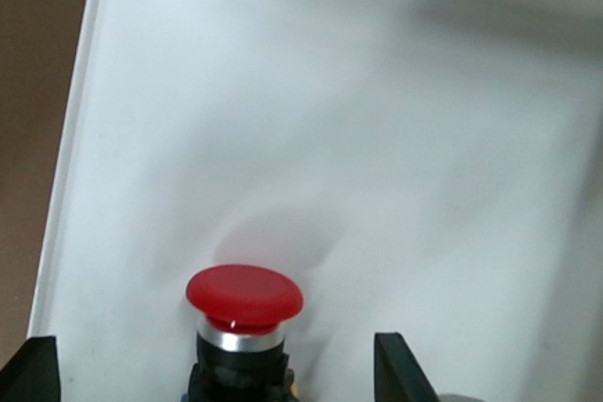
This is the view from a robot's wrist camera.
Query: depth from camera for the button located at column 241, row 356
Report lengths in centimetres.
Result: 16.7
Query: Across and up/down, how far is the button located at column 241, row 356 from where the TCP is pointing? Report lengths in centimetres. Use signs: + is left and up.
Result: (-0.8, -0.5)
